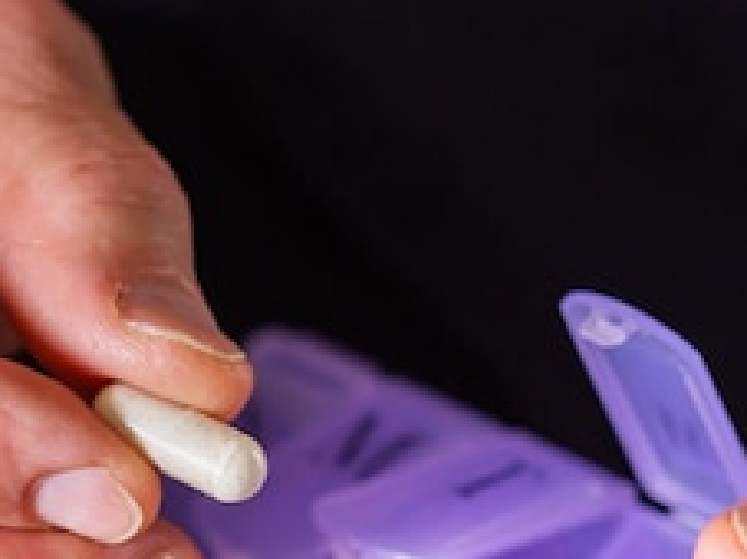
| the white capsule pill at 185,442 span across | 0.7 centimeters. |
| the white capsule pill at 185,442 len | 2.0 centimeters. |
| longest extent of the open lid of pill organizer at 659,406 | 2.9 centimeters. |
